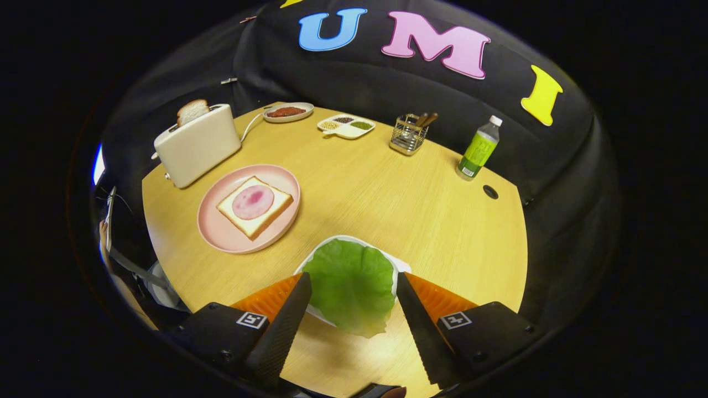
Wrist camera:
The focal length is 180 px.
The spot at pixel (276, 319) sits 0.07 meters from the camera.
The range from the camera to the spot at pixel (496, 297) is 0.21 meters.
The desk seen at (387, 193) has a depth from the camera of 0.36 meters.
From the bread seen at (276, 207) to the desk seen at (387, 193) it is 0.21 meters.
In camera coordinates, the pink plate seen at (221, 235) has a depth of 0.24 meters.
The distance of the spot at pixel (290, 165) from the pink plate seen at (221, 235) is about 0.24 meters.
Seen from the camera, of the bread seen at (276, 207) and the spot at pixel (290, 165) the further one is the spot at pixel (290, 165).
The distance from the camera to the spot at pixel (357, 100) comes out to 0.60 meters.
